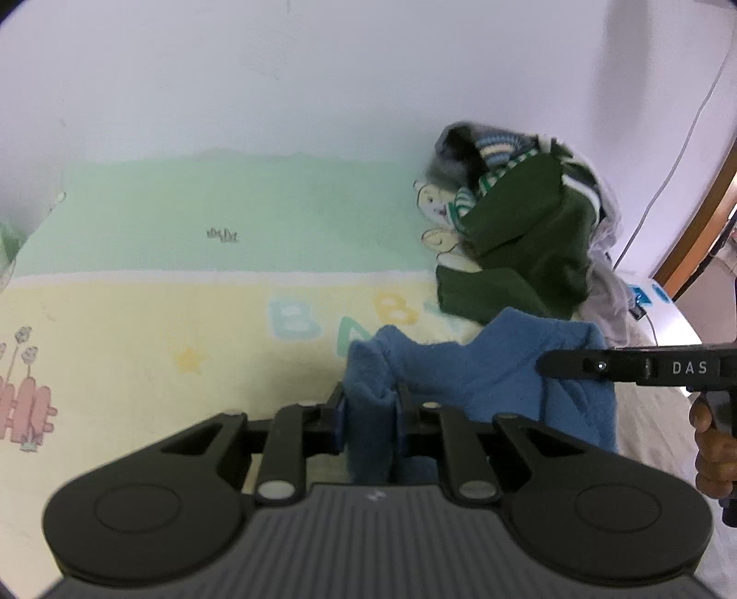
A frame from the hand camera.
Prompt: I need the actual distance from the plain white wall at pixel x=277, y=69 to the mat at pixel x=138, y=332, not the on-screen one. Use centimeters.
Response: Roughly 33.6 cm.

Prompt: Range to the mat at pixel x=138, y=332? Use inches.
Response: The depth is 7.7 in.

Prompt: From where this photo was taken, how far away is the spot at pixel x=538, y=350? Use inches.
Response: It's 7.9 in away.

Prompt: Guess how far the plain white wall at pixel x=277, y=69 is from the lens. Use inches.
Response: 13.0 in, roughly.

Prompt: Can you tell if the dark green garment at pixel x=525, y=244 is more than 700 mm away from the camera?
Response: no

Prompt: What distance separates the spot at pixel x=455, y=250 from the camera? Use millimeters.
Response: It's 379 mm away.

